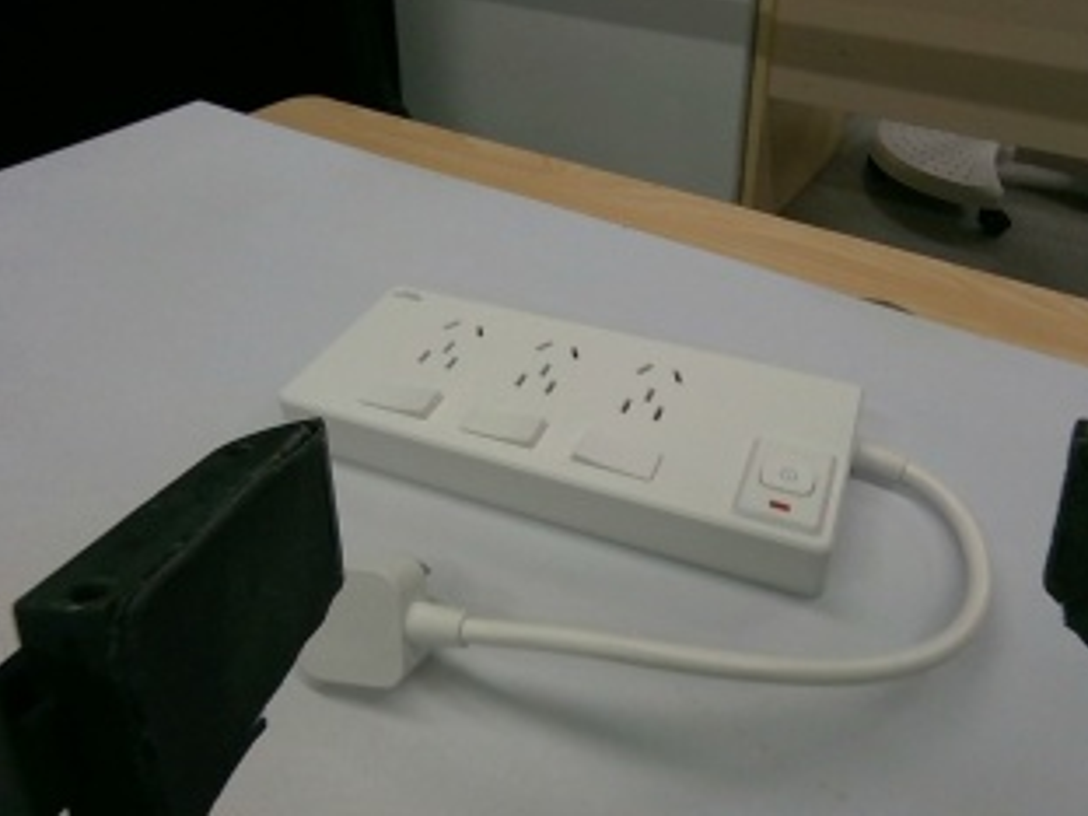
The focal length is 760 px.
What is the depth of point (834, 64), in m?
1.37
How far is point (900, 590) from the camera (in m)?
0.25
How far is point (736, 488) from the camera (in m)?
0.25
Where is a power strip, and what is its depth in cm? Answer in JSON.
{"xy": [666, 446], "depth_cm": 26.6}
